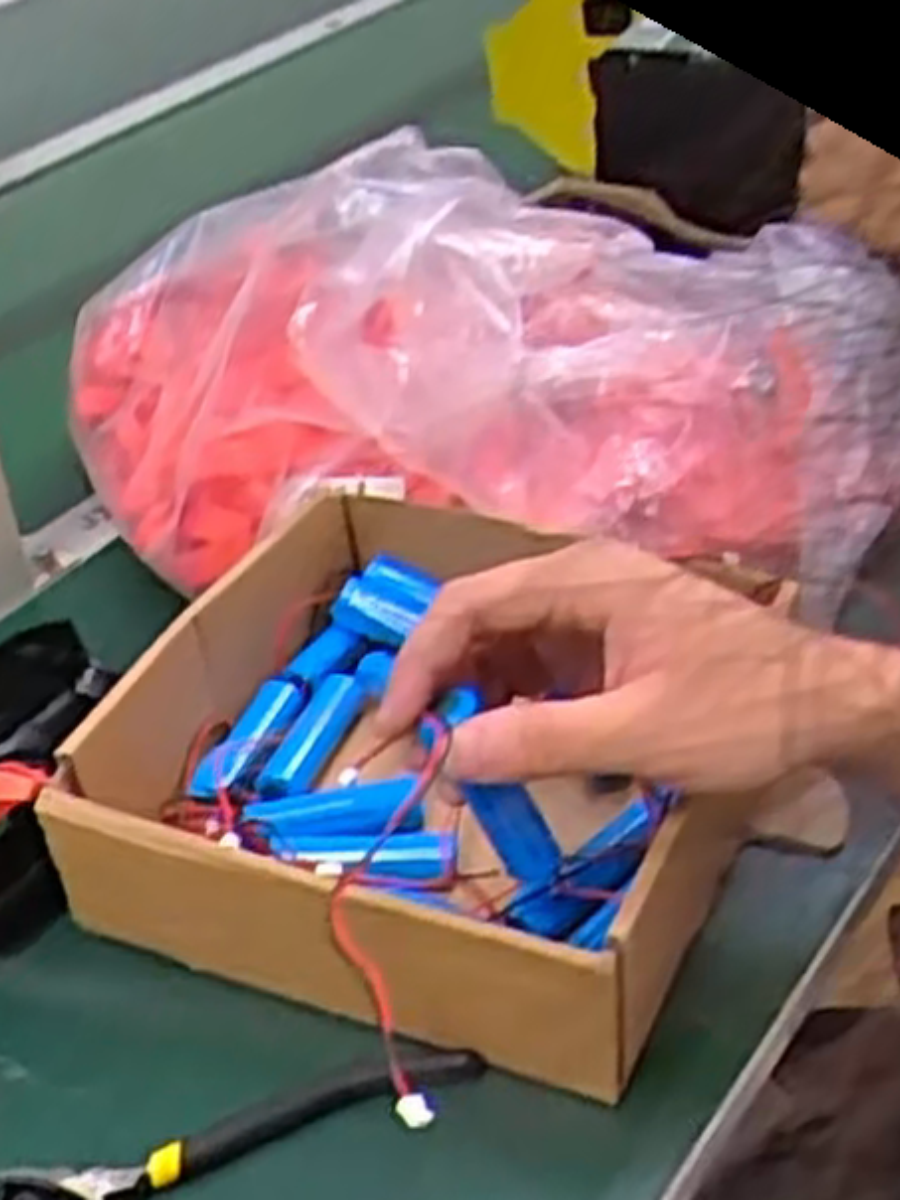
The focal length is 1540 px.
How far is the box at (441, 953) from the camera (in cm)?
56.5
